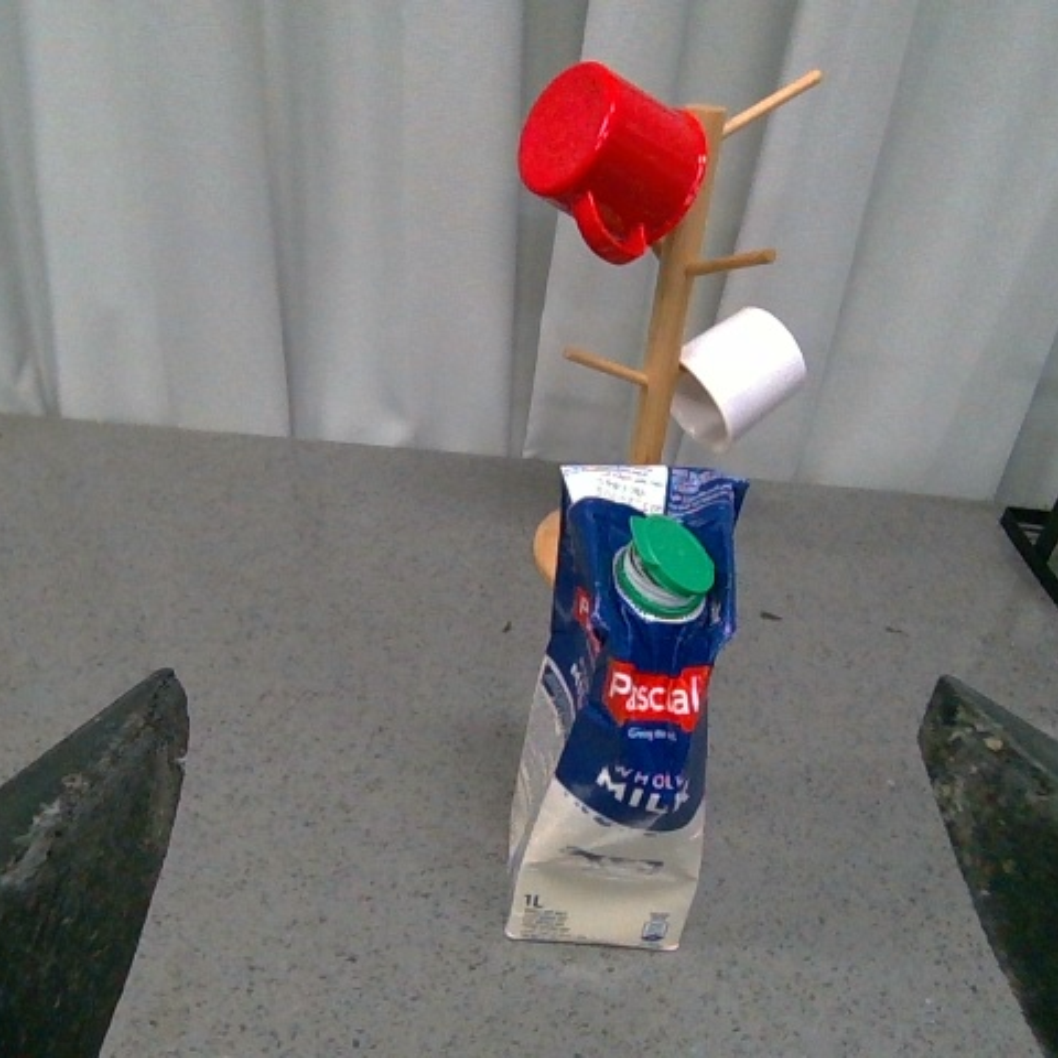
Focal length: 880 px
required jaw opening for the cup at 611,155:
9 cm
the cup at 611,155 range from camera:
41 cm
